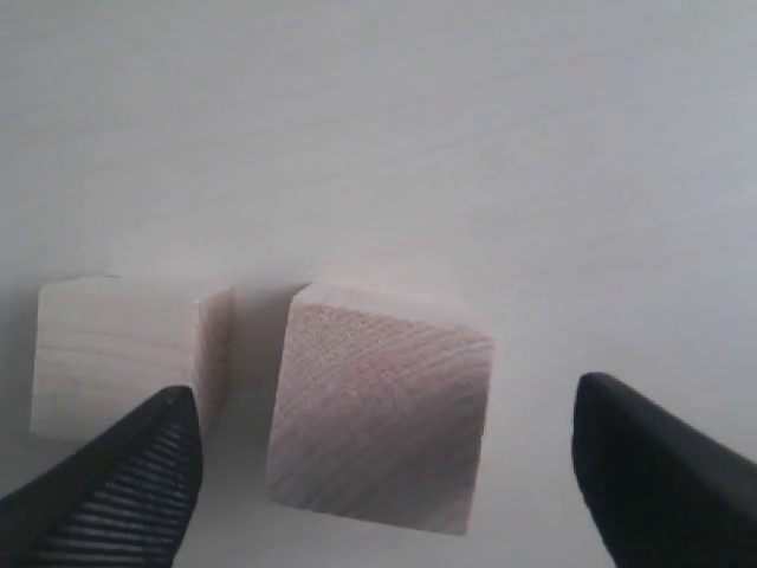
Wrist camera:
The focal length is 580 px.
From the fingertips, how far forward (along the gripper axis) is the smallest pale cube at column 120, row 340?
32 mm

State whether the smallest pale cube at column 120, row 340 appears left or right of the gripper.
left

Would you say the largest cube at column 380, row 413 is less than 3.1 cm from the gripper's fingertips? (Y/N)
Y

